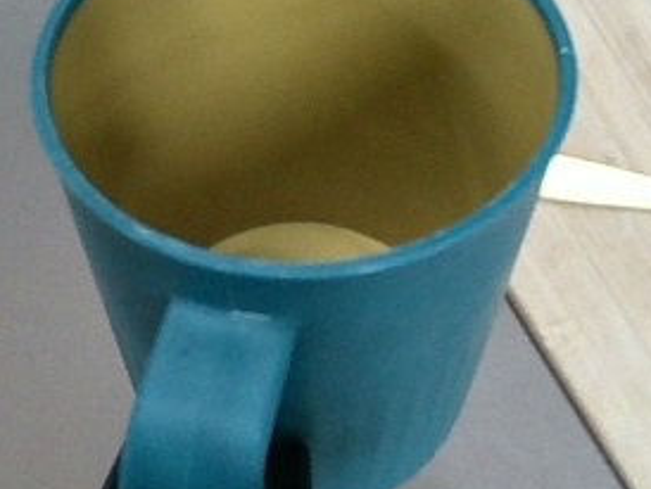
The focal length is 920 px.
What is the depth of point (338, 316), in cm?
12.2
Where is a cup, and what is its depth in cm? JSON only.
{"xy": [302, 98], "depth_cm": 19.0}
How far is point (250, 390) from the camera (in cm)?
11.6
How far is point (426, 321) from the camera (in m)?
0.131
